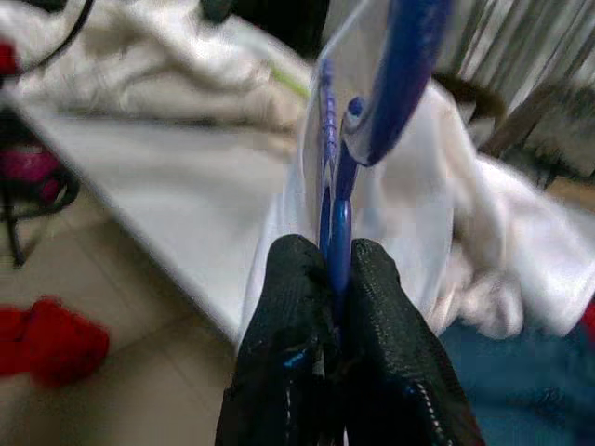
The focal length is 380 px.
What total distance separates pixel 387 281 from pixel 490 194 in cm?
23.7

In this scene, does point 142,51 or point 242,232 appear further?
point 142,51

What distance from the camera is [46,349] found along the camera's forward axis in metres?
0.923

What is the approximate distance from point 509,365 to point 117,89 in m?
0.559

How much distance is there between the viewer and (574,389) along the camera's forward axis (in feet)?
0.896

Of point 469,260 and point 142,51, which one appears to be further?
point 142,51

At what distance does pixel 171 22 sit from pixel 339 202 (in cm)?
57.9

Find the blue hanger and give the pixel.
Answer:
(338, 214)

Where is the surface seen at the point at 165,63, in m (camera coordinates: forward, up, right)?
(0.535, 0.230, -0.192)

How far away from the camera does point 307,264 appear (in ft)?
0.249

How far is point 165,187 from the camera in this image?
0.424m

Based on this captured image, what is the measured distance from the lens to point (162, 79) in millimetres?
542

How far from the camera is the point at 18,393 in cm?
89.1

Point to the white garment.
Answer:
(418,214)

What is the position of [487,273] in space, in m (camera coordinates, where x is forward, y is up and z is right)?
(0.309, -0.044, 0.159)

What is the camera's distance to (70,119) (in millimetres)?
524

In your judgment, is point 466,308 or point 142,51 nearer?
point 466,308

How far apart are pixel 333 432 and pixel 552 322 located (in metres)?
0.306

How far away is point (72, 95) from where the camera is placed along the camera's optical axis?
1.655ft
